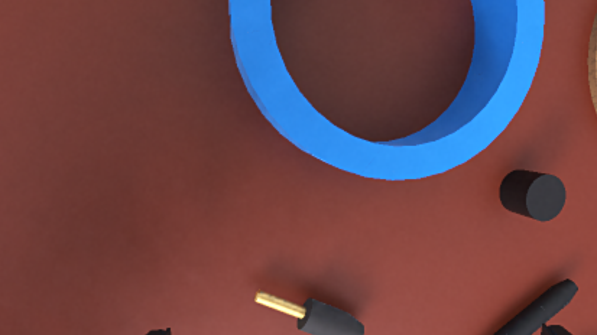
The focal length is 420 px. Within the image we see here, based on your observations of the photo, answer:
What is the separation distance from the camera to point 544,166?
15.9 centimetres

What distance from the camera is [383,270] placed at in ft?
0.501

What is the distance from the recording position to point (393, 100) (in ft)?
0.479

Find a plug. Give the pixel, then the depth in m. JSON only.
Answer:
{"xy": [317, 318], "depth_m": 0.139}

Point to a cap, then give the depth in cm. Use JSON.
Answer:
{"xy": [532, 194], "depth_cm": 14.1}

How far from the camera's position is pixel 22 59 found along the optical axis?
0.423ft

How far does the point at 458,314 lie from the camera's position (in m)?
0.160

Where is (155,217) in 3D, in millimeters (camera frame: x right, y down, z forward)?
(-43, 16, 139)

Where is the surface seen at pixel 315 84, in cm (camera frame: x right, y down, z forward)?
(0.6, -2.7, 14.1)

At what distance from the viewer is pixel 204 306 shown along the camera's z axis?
0.144 metres

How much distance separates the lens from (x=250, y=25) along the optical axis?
11.3 centimetres

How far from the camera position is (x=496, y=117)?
127 mm
